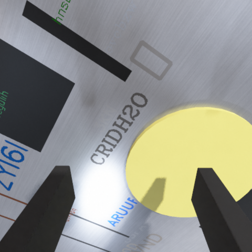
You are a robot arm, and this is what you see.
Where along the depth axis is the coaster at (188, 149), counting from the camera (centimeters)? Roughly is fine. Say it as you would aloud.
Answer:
twelve centimetres
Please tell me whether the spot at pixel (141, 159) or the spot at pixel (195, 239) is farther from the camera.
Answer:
the spot at pixel (195, 239)
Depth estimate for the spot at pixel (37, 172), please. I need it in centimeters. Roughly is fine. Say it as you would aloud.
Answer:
fourteen centimetres
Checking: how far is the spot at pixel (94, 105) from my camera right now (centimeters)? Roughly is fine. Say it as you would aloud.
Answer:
eleven centimetres
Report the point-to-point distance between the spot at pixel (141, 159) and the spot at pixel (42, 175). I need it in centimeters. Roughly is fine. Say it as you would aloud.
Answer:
eight centimetres
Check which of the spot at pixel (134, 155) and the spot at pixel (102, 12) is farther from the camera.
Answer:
the spot at pixel (134, 155)
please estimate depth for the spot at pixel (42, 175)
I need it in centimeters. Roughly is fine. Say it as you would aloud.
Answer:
fourteen centimetres
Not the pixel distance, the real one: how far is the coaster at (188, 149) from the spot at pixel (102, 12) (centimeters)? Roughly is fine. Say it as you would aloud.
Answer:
ten centimetres
